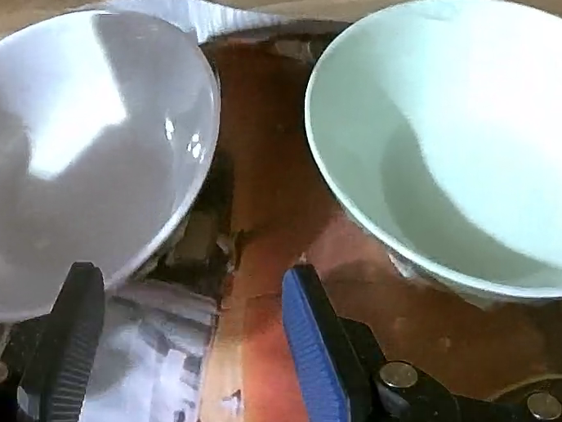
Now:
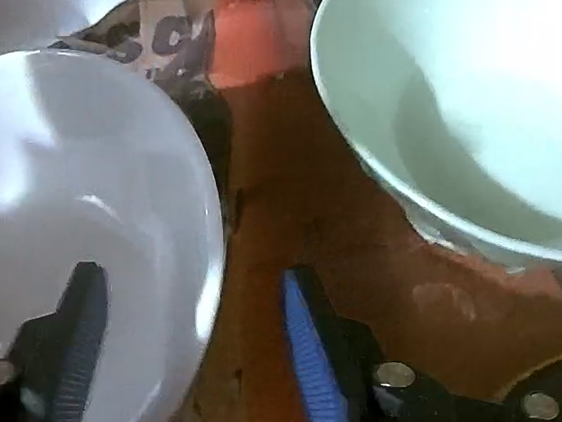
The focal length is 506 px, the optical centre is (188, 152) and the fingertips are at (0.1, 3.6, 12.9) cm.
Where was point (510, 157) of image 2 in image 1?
[488, 202]
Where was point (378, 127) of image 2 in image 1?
[365, 177]
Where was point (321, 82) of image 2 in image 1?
[313, 135]
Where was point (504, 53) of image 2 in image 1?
[486, 105]
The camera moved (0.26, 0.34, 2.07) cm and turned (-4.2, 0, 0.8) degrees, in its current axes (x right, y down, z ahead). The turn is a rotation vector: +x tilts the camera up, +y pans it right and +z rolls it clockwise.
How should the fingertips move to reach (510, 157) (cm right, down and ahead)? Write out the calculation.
Match in image 1: (488, 202)
Lens distortion: too large to triangulate
Depth ≈ 16.0 cm
Right of the camera ≈ 12.0 cm
Down from the camera ≈ 0.2 cm
Offset = (right, down, depth) - fingertips = (12.0, 0.2, 16.0) - (0.1, 3.6, 12.9) = (11.9, -3.4, 3.1) cm
If I closed now, would that point be between the fingertips? no
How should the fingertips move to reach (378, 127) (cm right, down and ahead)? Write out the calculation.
Match in image 1: (365, 177)
Lens distortion: too large to triangulate
Depth ≈ 15.1 cm
Right of the camera ≈ 6.0 cm
Down from the camera ≈ -0.8 cm
Offset = (right, down, depth) - fingertips = (6.0, -0.8, 15.1) - (0.1, 3.6, 12.9) = (5.9, -4.4, 2.2) cm
If I closed now, would that point be between the fingertips? no
